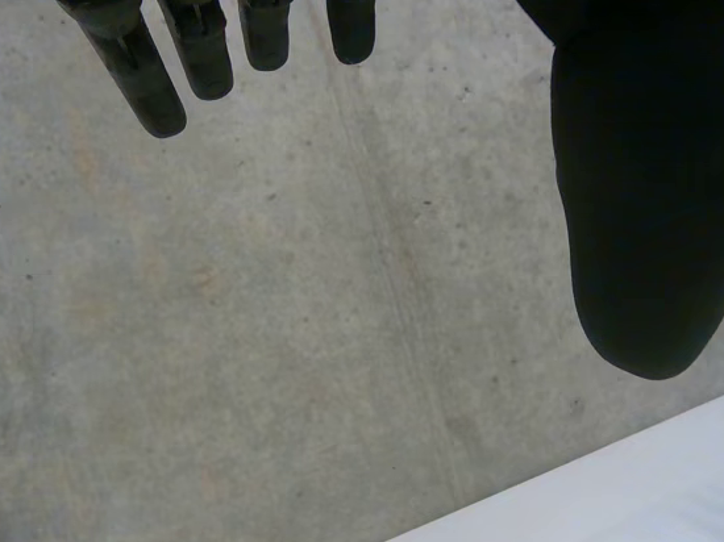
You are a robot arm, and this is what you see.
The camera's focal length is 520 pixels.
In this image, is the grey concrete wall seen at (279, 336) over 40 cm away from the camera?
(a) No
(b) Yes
(b) Yes

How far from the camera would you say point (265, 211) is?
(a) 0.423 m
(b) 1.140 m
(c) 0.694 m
(c) 0.694 m

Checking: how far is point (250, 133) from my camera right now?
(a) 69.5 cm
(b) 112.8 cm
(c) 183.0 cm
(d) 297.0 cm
(a) 69.5 cm

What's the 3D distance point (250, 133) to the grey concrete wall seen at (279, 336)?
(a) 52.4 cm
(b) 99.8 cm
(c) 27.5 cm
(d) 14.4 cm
(c) 27.5 cm

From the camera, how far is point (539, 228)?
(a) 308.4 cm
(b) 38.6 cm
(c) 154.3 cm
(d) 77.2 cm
(d) 77.2 cm

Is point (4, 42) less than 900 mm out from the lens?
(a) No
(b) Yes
(b) Yes

